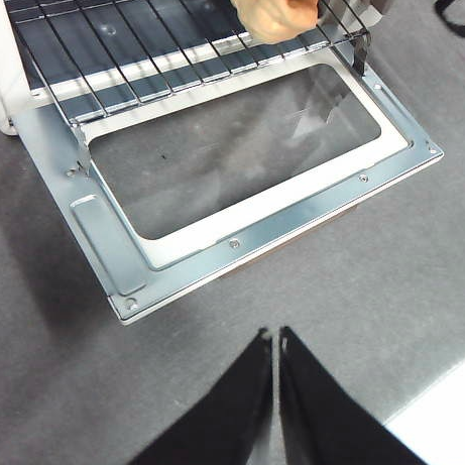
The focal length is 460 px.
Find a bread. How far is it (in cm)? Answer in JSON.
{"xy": [271, 11], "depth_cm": 31.9}
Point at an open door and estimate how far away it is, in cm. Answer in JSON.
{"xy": [250, 160], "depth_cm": 39.1}
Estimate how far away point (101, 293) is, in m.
0.311
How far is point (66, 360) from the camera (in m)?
0.287
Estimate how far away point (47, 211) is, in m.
0.327
